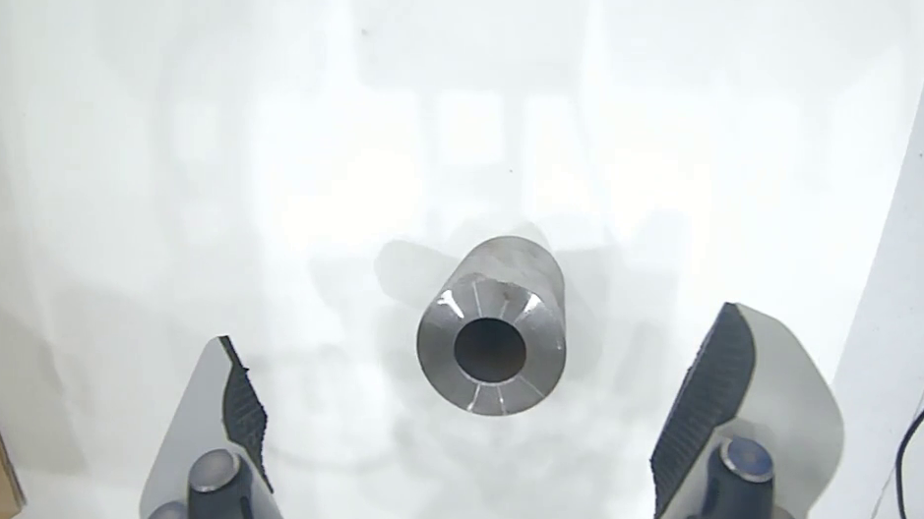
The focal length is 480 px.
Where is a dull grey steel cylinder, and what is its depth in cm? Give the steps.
Position in the image: (493, 327)
Endpoints: (418, 325), (565, 325)
Size in the image = 565 - 418 = 147 px
True size ≈ 3.7 cm
Depth = focal length · true size / size in the image = 480 · 3.7 / 147 = 12.1 cm
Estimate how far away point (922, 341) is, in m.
0.696
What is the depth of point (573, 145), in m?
0.149
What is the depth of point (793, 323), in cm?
16.1
